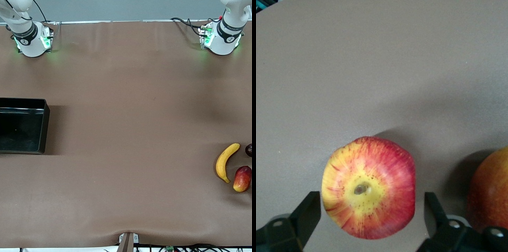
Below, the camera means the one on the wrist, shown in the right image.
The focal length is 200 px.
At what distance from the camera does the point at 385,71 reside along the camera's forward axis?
195mm

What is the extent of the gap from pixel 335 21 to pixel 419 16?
84mm

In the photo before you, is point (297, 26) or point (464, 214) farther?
point (297, 26)

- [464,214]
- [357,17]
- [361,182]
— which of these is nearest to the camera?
[361,182]

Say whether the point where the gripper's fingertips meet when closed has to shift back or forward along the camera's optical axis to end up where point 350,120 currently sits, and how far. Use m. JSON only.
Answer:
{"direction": "forward", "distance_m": 0.035}

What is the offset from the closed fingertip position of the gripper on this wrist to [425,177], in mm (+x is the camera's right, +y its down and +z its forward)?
(48, -18, 20)

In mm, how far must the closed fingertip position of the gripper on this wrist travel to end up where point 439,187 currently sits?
63

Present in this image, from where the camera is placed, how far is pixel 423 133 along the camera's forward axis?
0.187 meters

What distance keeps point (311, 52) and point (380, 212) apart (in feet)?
0.553

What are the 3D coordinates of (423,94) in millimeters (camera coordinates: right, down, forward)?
(39, -29, 188)

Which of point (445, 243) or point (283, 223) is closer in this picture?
point (445, 243)

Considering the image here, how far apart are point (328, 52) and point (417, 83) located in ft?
0.313

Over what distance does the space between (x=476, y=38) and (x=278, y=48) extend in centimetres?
19.8

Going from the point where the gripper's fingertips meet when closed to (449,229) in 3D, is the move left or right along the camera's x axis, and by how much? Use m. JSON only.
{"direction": "right", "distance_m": 0.043}

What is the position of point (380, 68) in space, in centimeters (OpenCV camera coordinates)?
(-0.1, -5.5, 19.6)

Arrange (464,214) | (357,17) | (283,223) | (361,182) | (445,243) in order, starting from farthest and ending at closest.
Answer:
(357,17) > (464,214) > (361,182) > (283,223) > (445,243)

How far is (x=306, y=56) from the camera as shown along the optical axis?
0.209 metres

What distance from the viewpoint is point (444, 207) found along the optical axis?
0.590 feet

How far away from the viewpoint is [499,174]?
0.136 meters

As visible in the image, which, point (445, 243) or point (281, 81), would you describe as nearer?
point (445, 243)

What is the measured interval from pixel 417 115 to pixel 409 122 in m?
0.010

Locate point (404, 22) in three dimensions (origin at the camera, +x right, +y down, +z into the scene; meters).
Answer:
(0.022, -0.099, 0.195)

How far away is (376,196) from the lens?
129mm

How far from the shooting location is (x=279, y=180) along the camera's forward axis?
0.207m

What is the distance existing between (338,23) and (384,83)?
78 mm

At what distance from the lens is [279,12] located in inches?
8.52

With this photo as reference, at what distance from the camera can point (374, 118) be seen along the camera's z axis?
0.639ft
